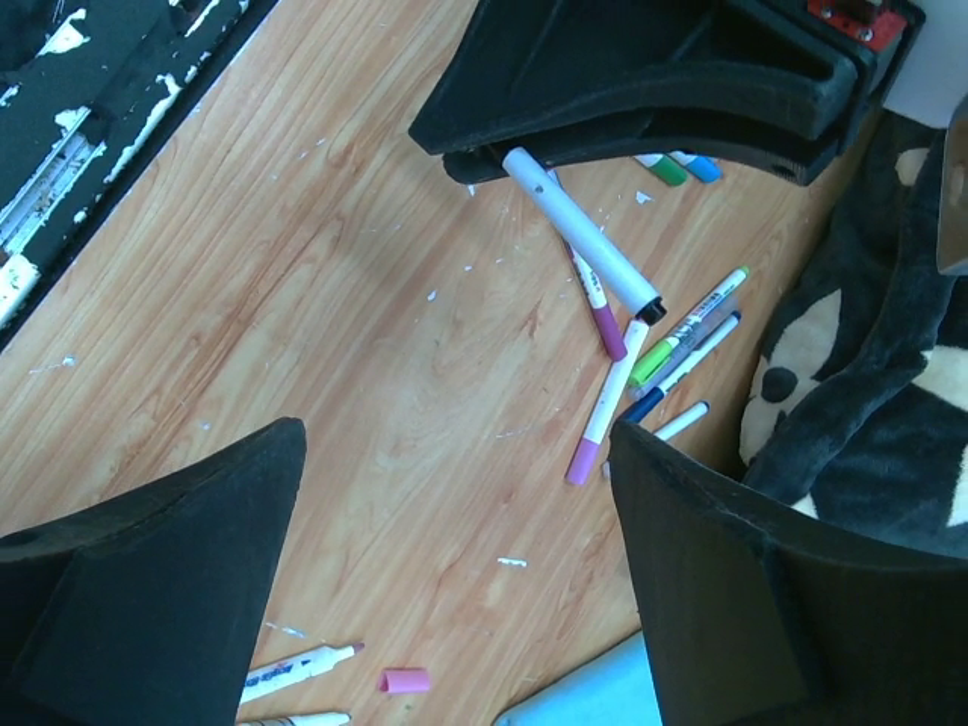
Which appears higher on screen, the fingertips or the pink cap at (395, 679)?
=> The fingertips.
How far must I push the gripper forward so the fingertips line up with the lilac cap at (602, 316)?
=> 7.2 inches.
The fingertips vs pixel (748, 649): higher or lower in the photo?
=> Higher.
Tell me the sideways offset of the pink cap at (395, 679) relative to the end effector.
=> Left 1.7 inches.
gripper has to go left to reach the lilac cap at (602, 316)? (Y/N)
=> N.
